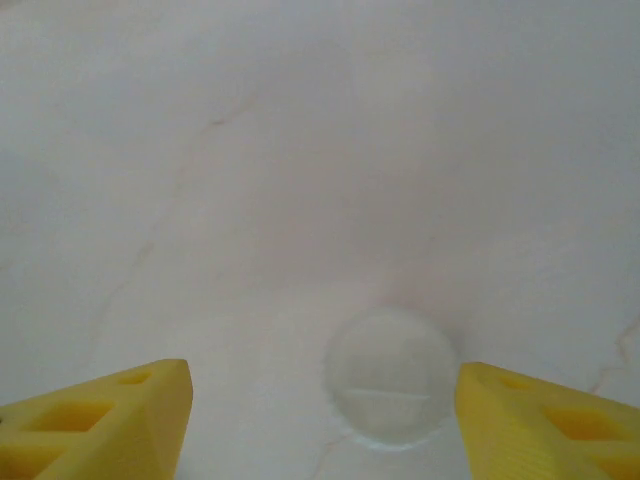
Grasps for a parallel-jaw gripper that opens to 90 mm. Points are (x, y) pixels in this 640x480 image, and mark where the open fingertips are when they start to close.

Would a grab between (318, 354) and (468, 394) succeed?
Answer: Yes

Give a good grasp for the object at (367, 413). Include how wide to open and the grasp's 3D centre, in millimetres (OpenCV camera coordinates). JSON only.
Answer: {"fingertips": [[355, 303], [424, 468]], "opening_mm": 80, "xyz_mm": [33, 67, 188]}

